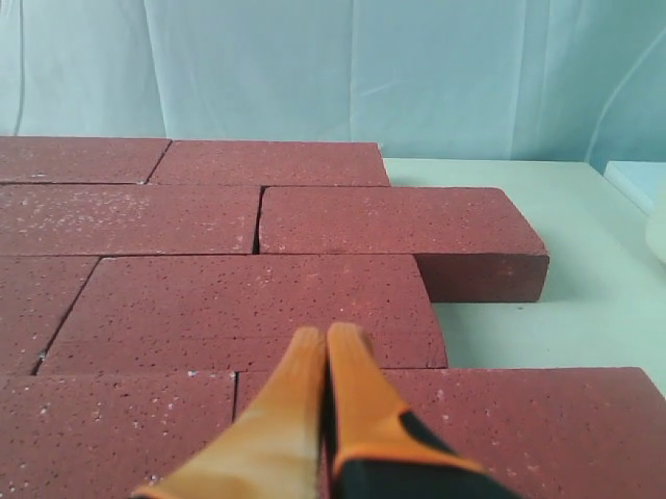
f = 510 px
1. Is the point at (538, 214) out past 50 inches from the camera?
No.
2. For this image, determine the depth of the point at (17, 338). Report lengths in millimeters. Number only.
313
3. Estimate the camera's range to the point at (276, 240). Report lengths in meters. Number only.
0.415
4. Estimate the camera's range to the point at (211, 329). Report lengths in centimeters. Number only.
32.5
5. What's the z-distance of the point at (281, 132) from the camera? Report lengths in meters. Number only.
0.685
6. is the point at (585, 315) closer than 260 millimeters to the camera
No.
